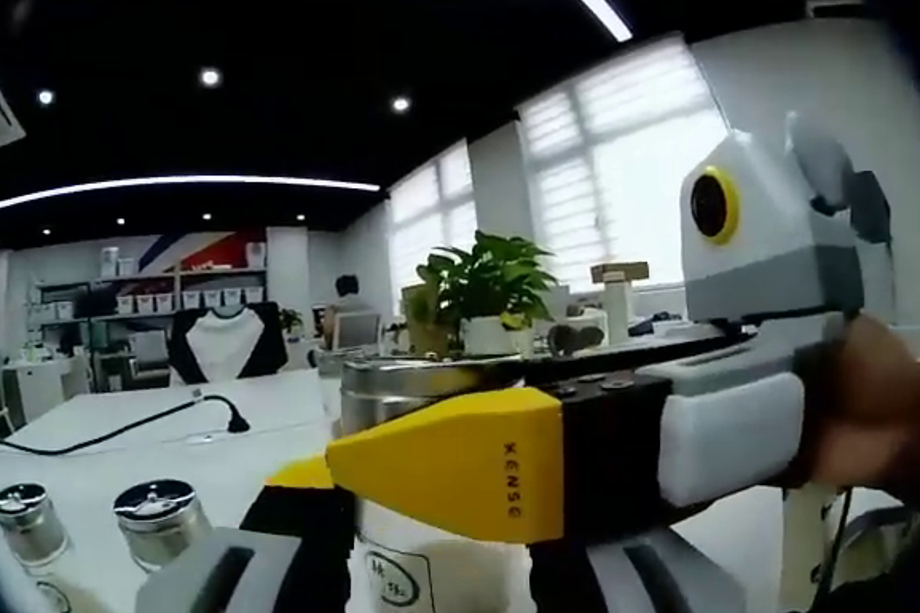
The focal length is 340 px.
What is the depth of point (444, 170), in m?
3.465
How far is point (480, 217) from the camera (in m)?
3.052
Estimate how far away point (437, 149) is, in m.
3.465
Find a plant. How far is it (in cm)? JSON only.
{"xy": [499, 278], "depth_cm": 82.1}
